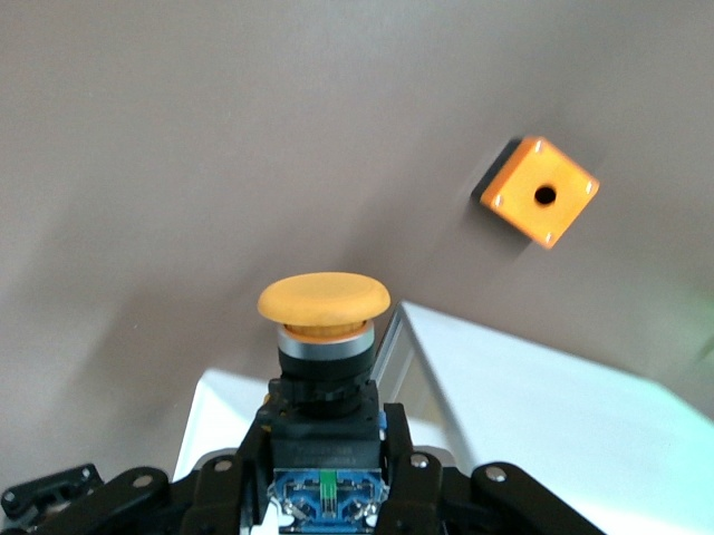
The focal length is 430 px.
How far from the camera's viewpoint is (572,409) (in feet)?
1.18

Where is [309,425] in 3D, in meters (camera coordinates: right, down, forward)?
(-0.015, 0.046, 0.126)

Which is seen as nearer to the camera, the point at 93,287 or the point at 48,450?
the point at 93,287

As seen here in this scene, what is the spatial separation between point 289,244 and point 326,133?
0.400ft

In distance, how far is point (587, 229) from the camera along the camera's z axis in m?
0.48

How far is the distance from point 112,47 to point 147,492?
16.91 inches

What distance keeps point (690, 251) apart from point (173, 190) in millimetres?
577

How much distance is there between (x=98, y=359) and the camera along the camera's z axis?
0.49 meters

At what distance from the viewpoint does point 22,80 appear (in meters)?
0.40

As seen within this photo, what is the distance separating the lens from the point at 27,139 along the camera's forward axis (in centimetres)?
41.5

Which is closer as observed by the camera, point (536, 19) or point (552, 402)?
point (552, 402)

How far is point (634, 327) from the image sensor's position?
20.51 inches

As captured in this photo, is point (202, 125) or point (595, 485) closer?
point (595, 485)

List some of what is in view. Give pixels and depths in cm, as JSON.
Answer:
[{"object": "yellow button", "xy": [324, 303], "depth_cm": 12.0}]

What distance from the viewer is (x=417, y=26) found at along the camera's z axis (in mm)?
404

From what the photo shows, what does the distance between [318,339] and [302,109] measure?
0.35 metres

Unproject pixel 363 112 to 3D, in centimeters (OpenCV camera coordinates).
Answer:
(0.4, -15.6, 42.6)

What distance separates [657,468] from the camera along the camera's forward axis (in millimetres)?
308
